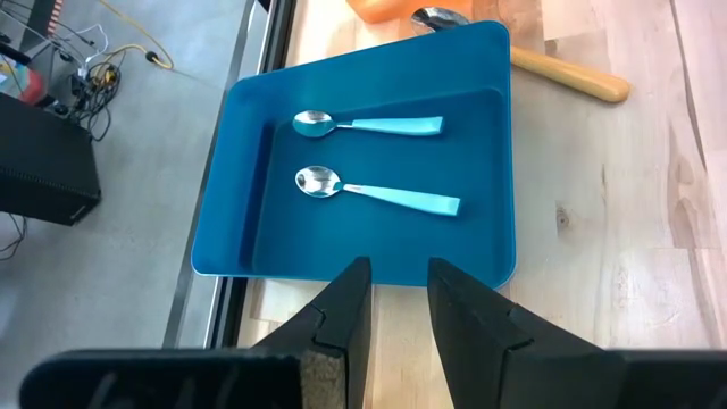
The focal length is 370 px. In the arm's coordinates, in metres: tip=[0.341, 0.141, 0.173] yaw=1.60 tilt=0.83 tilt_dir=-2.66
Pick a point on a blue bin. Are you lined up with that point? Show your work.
Blue bin: at (245, 227)
Going straight down, the gripper lands at: (492, 319)
Offset right in the image ~ -0.215 m
Offset up in the image ~ 0.092 m
Image right, in the arm's axes = (cos(yaw), sin(yaw)) = (cos(1.60), sin(1.60)) = (-0.029, 1.000)
Image up, in the arm's axes = (-sin(yaw), cos(yaw)) = (-1.000, -0.029)
Move = offset right * image right + offset up * image up = -0.215 * (-0.029, 1.000) + 0.092 * (-1.000, -0.029) = (-0.086, -0.218) m
Target = tip + move = (0.341, 0.141) + (-0.086, -0.218) = (0.255, -0.077) m
Length of the move = sqrt((-0.086)**2 + (-0.218)**2) = 0.234 m
Lined up (within 0.02 m)? 0.234 >= 0.02, so no
